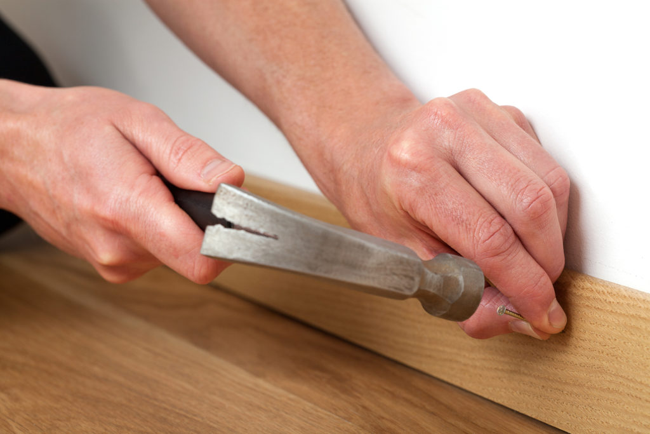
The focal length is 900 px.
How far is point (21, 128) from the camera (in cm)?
54.7
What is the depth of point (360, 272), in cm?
38.8
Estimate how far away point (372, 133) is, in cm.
51.8
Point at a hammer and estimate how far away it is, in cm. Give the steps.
Position in the image: (327, 252)
Edge pixels: (177, 203), (481, 297)
Span in the image = √((481 - 177)² + (297 - 203)²) = 318 px
True span ≈ 13.5 cm
Distance from the camera = focal length · true span / span in the image = 900 · 13.5 / 318 = 38.2 cm
